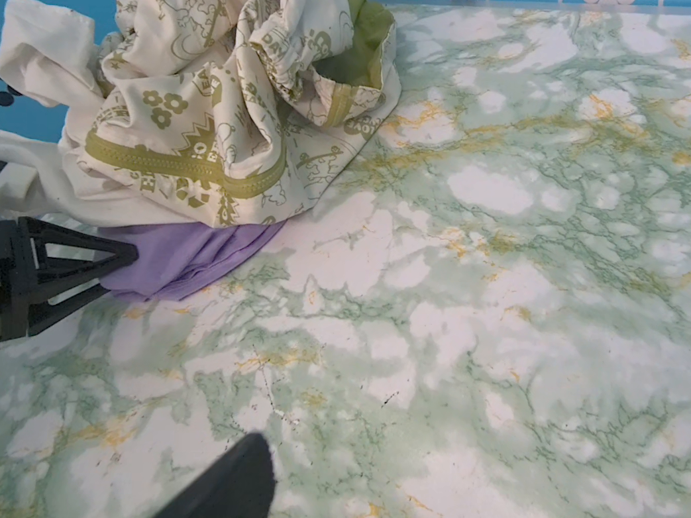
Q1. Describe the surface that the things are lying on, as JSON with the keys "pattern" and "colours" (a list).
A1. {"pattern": "marbled", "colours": ["green", "white", "yellow"]}

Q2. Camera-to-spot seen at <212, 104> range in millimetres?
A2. 398 mm

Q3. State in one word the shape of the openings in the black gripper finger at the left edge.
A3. Triangular

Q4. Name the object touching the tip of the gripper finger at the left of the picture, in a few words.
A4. a folded purple cloth

